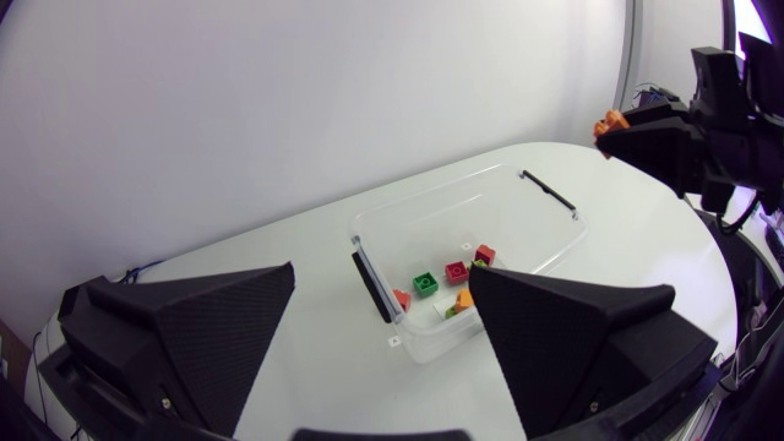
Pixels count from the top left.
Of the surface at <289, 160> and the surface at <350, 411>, the surface at <289, 160> is higher.
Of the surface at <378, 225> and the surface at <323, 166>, the surface at <378, 225> is higher.
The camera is 41.0 centimetres above the table.
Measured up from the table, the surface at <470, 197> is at 14.6 centimetres.
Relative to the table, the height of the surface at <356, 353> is 0.0 centimetres.
